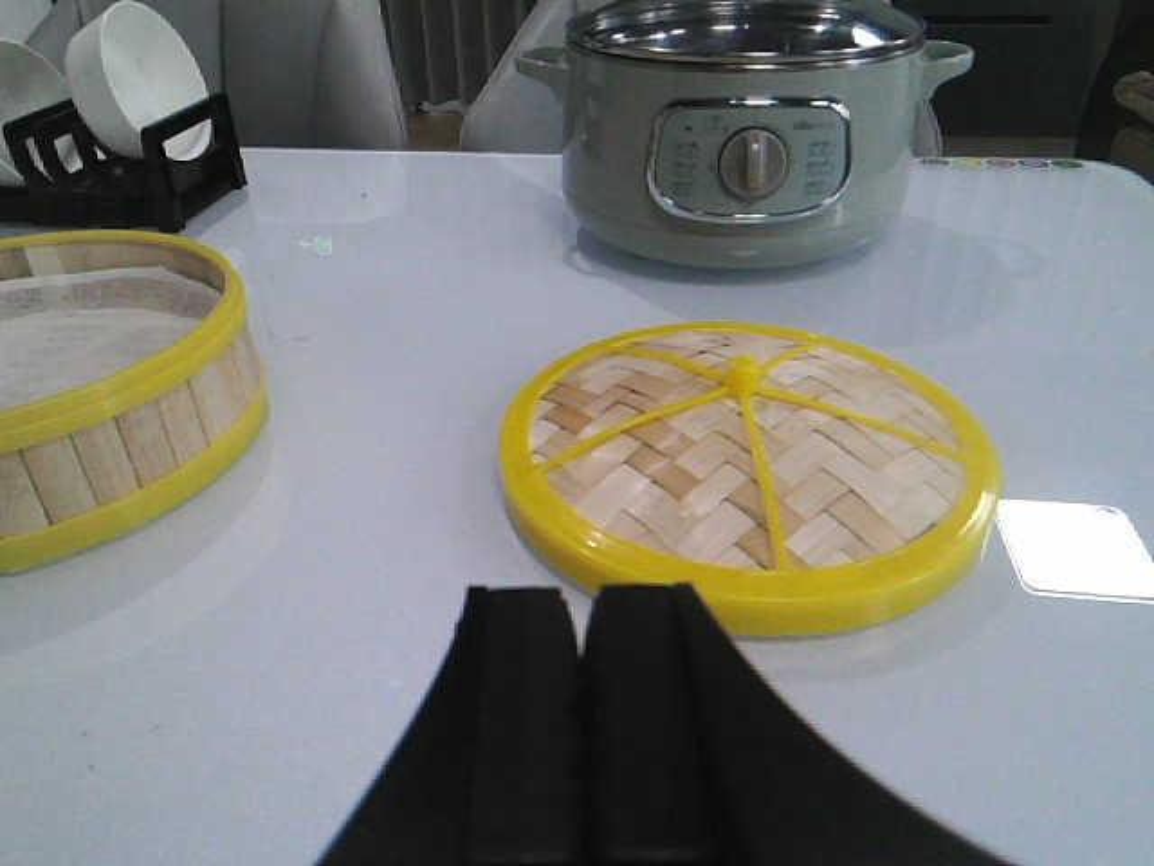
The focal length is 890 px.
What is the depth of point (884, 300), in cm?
57.0
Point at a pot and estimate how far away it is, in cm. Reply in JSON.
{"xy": [740, 134], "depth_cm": 52.3}
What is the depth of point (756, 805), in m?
0.070
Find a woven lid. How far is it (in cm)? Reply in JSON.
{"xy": [783, 469], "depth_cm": 36.0}
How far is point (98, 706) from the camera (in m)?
0.307
